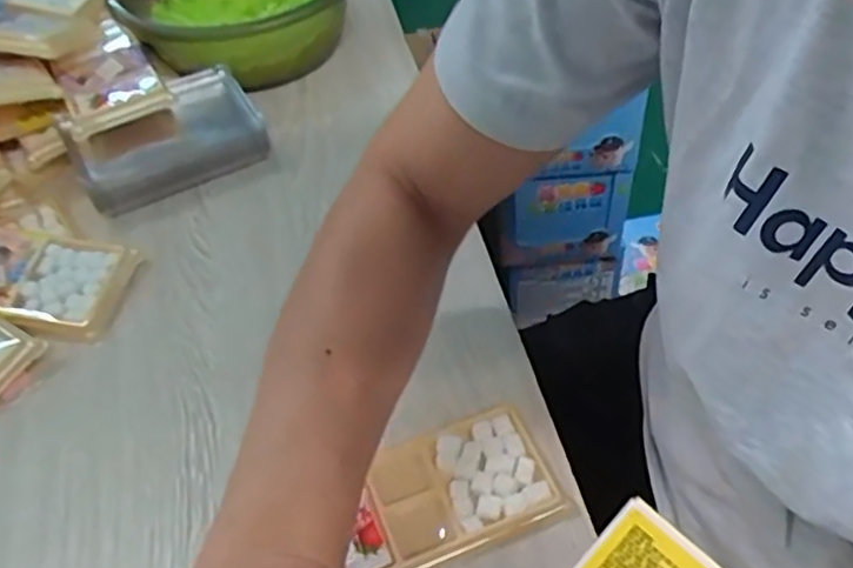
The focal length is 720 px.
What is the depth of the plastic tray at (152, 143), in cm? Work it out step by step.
Endpoints: (78, 174), (256, 107)
Real size ≈ 15.0 cm
Size in the image = √((256 − 78)² + (174 − 107)²) = 190 px
Depth = focal length × real size ÷ size in the image = 720 × 15.0 ÷ 190 = 56.8 cm
